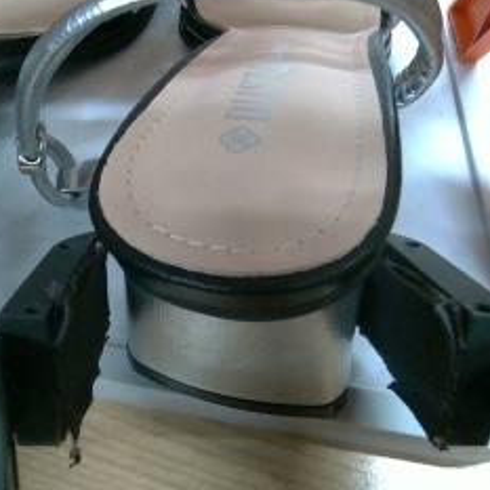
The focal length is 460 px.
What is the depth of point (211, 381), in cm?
8.4
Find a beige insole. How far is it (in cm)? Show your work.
Position in the image: (242, 179)
Endpoints: (112, 152), (383, 152)
Apparent span = 383 - 112 = 271 px
Physical span ≈ 4.6 cm
Distance from the camera = focal length · physical span / apparent span = 460 · 4.6 / 271 = 7.8 cm
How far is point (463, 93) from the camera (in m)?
0.162
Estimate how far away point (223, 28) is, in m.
0.172
